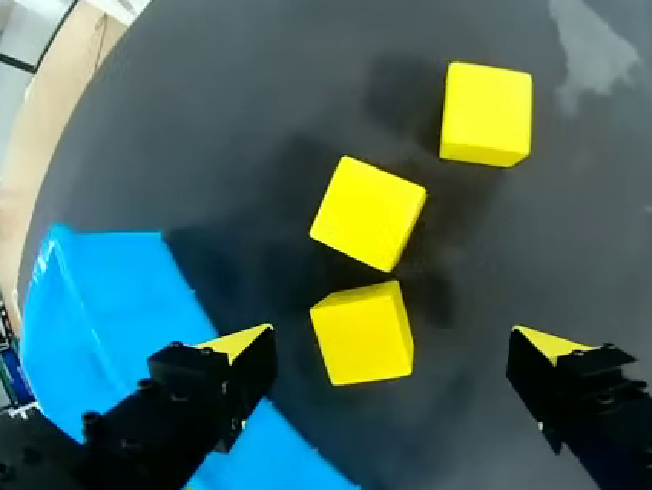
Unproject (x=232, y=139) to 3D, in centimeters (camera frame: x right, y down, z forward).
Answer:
(-4.9, -5.1, 15.2)

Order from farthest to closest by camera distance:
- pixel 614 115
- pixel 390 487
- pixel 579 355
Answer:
pixel 390 487 > pixel 614 115 > pixel 579 355

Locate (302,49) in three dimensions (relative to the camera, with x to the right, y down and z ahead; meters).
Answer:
(-0.015, -0.095, 0.139)

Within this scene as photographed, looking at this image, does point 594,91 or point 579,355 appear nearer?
point 579,355

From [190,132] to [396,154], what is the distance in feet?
0.369

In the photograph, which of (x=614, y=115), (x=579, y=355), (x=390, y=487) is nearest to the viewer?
(x=579, y=355)

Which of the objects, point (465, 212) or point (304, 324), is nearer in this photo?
point (465, 212)

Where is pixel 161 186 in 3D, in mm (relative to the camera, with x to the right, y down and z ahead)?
(-97, -30, 168)

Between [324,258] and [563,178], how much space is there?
0.362 ft

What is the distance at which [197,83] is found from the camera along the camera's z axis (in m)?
0.159

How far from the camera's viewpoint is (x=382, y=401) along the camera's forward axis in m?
0.137

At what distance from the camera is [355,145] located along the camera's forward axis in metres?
0.134

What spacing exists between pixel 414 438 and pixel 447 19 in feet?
0.668

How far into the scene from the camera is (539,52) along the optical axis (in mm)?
105

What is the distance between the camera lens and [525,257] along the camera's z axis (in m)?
0.115

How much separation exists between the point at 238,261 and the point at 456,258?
100 millimetres

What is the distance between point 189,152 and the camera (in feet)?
0.528

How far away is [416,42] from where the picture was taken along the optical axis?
0.122 m

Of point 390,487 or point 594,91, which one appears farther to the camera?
point 390,487

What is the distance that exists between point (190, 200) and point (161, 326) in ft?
0.224

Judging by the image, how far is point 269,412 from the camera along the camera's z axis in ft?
0.473

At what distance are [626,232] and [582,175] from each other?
3.6 cm

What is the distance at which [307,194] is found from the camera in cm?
14.2
